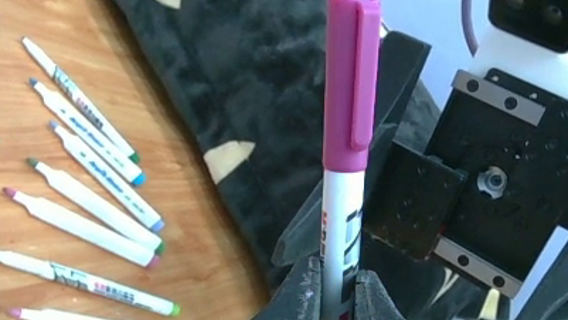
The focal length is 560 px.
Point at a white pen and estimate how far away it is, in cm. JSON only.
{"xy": [44, 61], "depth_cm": 43.9}
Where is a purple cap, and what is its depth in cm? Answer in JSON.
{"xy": [353, 9], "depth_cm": 10.7}
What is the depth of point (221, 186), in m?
0.513
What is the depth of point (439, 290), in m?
0.496
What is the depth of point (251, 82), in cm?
51.1
